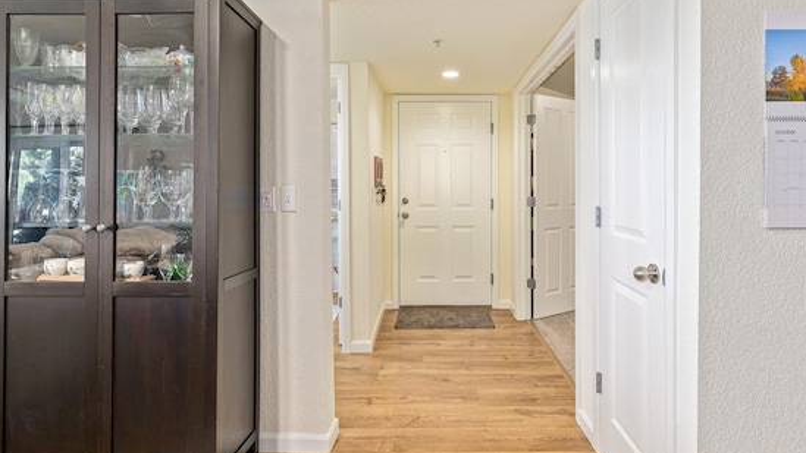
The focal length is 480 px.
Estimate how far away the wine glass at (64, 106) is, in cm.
181.2
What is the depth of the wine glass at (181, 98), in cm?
185.3
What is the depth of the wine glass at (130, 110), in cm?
181.6
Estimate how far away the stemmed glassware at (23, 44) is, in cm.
180.3
